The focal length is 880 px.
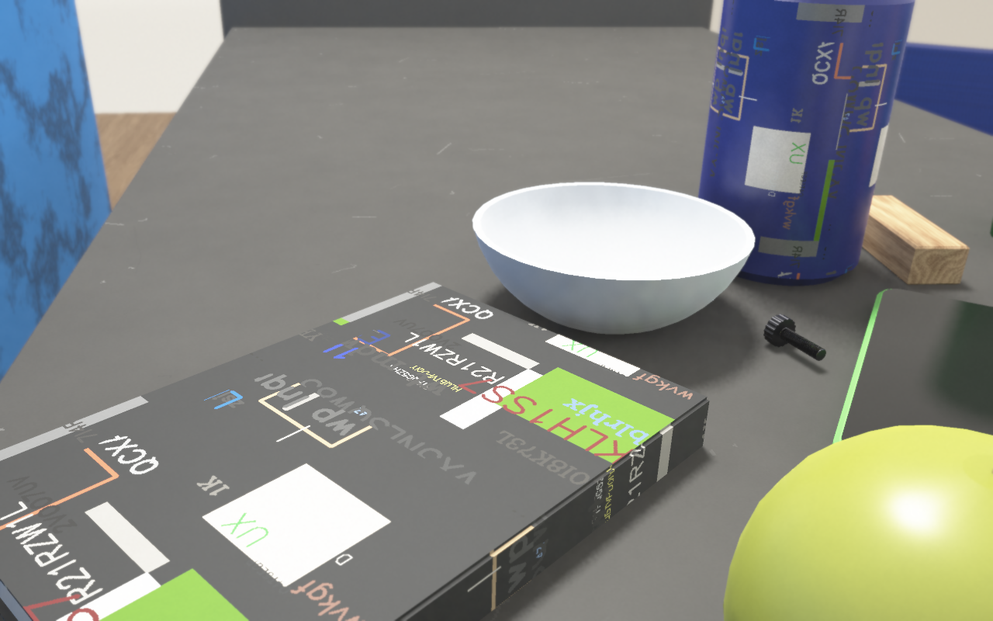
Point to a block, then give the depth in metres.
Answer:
[912,244], 0.392 metres

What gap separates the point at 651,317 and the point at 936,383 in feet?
0.325

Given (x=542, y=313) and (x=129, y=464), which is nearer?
(x=129, y=464)

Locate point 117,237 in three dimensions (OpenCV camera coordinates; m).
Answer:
(-0.185, -0.036, 0.428)

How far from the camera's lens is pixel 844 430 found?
0.272 meters

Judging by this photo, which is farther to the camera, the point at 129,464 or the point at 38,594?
the point at 129,464

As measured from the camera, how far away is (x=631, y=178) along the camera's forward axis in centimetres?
53.7

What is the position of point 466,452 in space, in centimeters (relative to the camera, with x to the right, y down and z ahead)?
(-0.8, 3.9, 24.0)

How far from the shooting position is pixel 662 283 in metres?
0.305

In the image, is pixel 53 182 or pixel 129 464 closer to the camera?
pixel 129 464

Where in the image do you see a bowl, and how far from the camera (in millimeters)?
[613,248], 398 millimeters

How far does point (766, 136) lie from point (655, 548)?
20.1 centimetres

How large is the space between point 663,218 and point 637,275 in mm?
29

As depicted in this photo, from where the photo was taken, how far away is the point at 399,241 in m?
0.432

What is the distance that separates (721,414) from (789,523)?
14.5 cm

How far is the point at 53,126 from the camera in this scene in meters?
0.932

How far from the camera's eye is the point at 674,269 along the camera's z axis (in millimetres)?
381

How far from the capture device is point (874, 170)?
0.377 m

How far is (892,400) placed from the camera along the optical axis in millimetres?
289
